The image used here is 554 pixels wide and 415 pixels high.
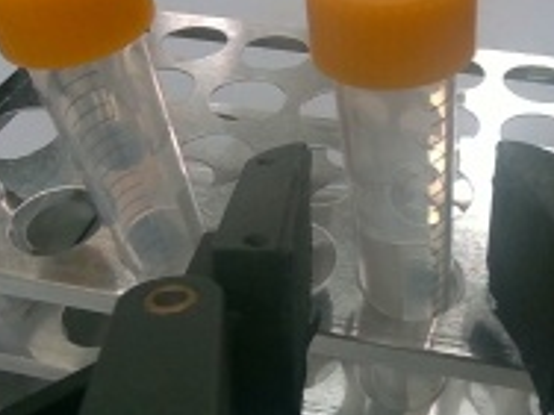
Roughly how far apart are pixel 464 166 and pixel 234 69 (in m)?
0.069

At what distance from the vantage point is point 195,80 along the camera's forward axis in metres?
0.165

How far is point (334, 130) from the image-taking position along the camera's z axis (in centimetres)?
14.7

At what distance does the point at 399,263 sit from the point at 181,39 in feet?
0.367

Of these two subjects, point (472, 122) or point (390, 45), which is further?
point (472, 122)

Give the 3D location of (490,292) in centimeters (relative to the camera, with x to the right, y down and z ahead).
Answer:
(3.4, 1.4, 9.9)

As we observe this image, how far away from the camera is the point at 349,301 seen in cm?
11.3

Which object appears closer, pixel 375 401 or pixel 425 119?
pixel 425 119

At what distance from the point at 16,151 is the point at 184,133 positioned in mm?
40

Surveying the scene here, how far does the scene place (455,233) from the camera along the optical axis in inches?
4.52

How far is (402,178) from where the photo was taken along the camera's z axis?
0.088 meters

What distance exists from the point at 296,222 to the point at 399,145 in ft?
0.058

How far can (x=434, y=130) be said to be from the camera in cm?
8.5

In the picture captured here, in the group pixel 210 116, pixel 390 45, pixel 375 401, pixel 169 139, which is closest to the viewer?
pixel 390 45

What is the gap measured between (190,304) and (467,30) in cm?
4.7

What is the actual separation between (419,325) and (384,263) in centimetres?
1.3

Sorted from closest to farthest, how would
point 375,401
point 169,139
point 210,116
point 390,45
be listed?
point 390,45 → point 169,139 → point 375,401 → point 210,116

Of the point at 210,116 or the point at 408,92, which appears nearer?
the point at 408,92

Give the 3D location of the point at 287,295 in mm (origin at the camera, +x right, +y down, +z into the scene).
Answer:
(1, 11, 78)

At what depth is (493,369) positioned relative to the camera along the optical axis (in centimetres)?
9.1

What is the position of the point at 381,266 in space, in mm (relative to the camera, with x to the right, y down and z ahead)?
(17, 10, 103)

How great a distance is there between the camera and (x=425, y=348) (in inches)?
4.04

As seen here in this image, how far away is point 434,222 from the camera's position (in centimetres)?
9.0
